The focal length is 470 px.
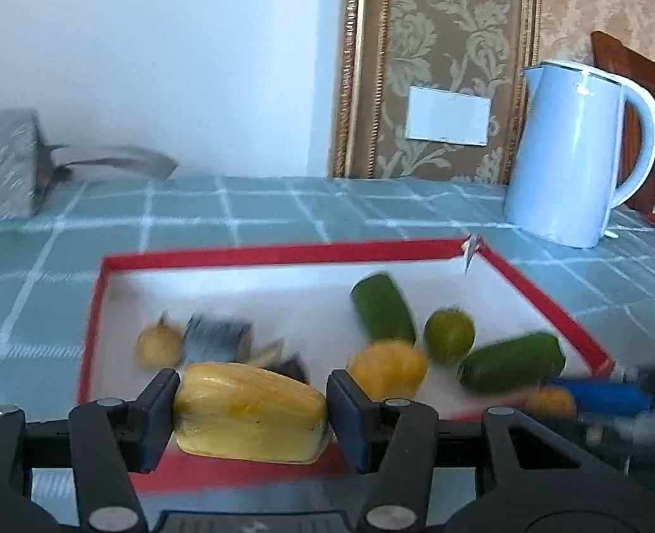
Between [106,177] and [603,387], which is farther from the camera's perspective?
[106,177]

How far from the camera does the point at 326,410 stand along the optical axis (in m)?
0.132

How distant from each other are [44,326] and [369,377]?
217mm

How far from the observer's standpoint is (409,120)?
0.766m

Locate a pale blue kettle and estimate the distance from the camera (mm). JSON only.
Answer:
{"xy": [574, 154], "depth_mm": 539}

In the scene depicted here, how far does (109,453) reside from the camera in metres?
0.073

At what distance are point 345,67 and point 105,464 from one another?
70.2cm

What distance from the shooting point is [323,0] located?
2.295ft

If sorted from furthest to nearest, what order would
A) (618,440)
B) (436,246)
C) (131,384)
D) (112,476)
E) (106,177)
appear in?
(106,177)
(436,246)
(131,384)
(618,440)
(112,476)

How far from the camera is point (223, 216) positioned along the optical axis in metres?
0.495

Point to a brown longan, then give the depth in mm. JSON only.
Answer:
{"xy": [159, 345], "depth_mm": 248}

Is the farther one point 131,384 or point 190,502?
point 131,384

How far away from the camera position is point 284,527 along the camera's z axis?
0.192 feet

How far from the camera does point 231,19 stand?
2.240 feet

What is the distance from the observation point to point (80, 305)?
31.1 centimetres

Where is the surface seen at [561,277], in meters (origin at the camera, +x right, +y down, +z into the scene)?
(0.257, 0.011, 0.472)

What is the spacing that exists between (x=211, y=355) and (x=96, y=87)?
0.613 m

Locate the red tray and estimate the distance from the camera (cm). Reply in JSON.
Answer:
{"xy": [195, 260], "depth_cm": 33.9}

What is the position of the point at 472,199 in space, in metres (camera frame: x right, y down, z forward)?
(0.215, -0.097, 0.671)

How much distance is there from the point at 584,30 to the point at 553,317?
896 millimetres
